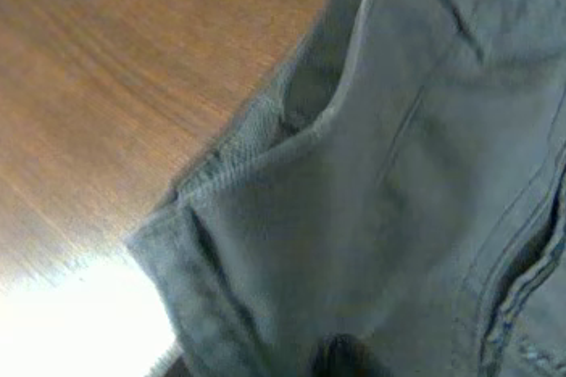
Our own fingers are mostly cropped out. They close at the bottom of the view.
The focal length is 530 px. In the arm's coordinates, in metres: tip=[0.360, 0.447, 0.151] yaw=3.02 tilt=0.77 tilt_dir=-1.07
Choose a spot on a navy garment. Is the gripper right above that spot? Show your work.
Navy garment: at (484, 198)
Spot straight below the gripper: (265, 359)
Gap right in the image ≈ 0.020 m
Gap up in the image ≈ 0.045 m
Image right, in the arm's axes = (cos(yaw), sin(yaw)) = (cos(3.02), sin(3.02)) = (-0.993, 0.121)
Image up, in the arm's axes = (-sin(yaw), cos(yaw)) = (-0.121, -0.993)
Move = gap right · image right + gap up · image up = 0.020 · (-0.993, 0.121) + 0.045 · (-0.121, -0.993) = (-0.025, -0.042) m
Target = tip + move = (0.360, 0.447) + (-0.025, -0.042) = (0.335, 0.405) m
Length of the move = √((-0.025)² + (-0.042)²) = 0.049 m
Lined up (within 0.02 m)? 0.049 ≥ 0.02, so no
